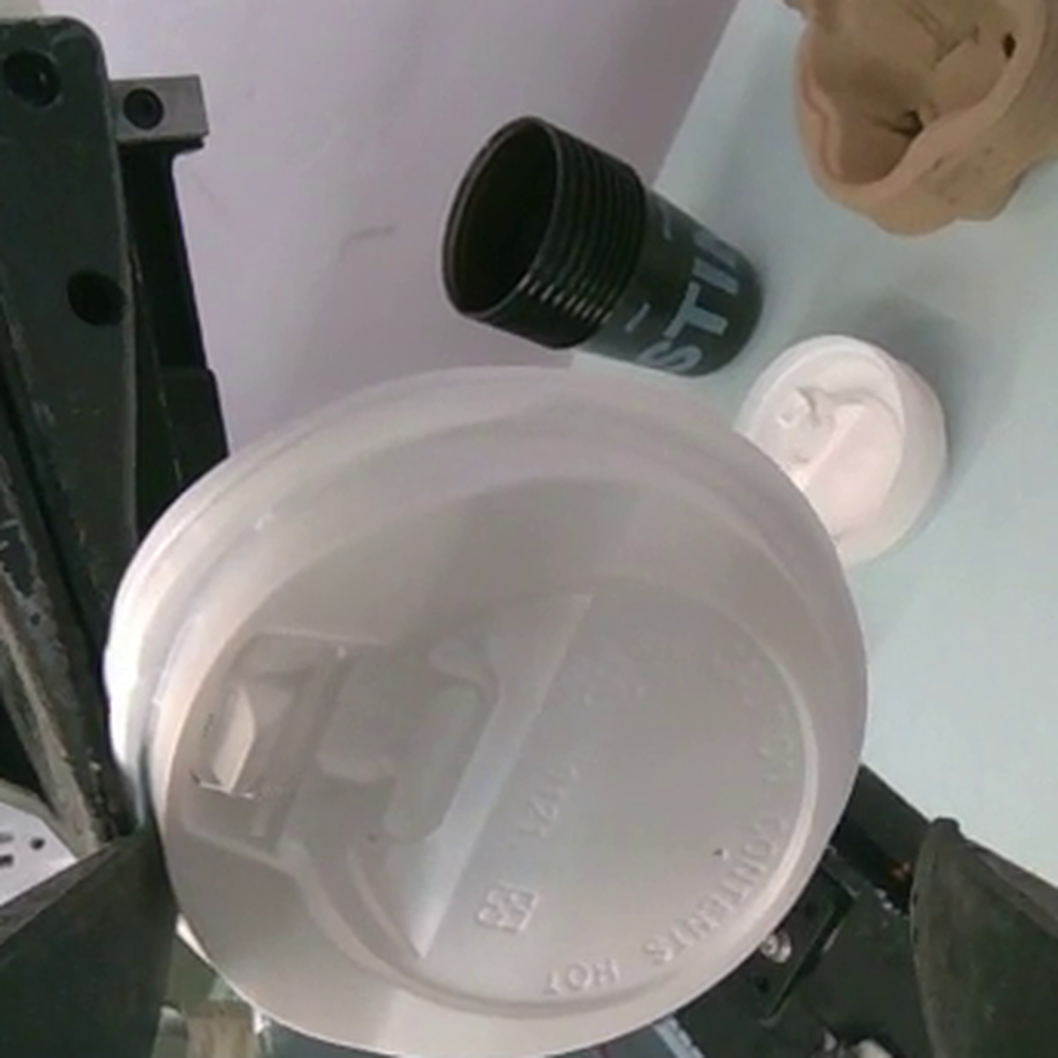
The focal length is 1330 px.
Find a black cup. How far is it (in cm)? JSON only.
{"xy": [582, 266], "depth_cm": 56.9}
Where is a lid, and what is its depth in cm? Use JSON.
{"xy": [490, 650], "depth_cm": 13.5}
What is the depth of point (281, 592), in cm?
12.8
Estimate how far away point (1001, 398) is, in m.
0.530
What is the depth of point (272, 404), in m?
0.754
